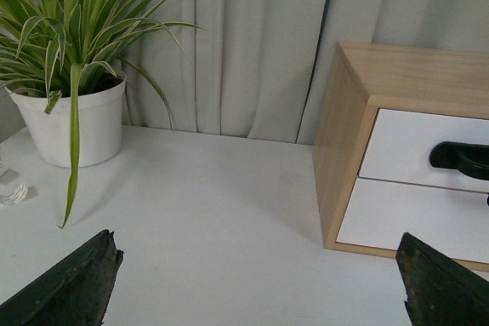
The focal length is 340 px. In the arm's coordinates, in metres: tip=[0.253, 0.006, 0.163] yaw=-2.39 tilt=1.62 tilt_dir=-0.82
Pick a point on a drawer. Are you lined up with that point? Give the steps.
Drawer: at (405, 145)
Going straight down, the gripper lands: below the picture
Gap right in the picture ≈ 0.181 m
Gap up in the picture ≈ 0.244 m
Picture right, in the arm's axes = (cos(yaw), sin(yaw)) = (cos(-2.39), sin(-2.39)) = (-0.731, -0.683)
Picture up, in the arm's axes = (-sin(yaw), cos(yaw)) = (0.683, -0.731)
Move = gap right × picture right + gap up × picture up = 0.181 × (-0.731, -0.683) + 0.244 × (0.683, -0.731) = (0.034, -0.302) m
Goal = tip + move = (0.253, 0.006) + (0.034, -0.302) = (0.287, -0.296) m
Distance to move = √(0.034² + (-0.302)²) = 0.304 m
Lined up (within 0.02 m)? 0.304 ≥ 0.02, so no
